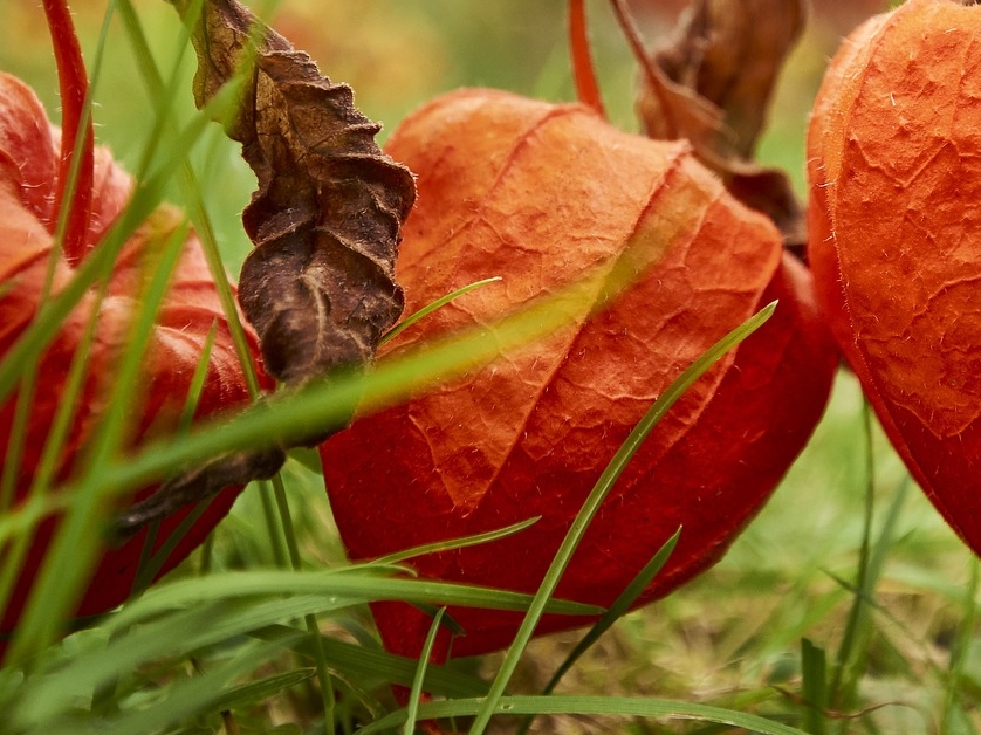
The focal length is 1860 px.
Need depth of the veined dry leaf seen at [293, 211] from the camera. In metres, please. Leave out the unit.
0.147
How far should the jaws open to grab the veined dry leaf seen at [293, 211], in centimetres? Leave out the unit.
1.3
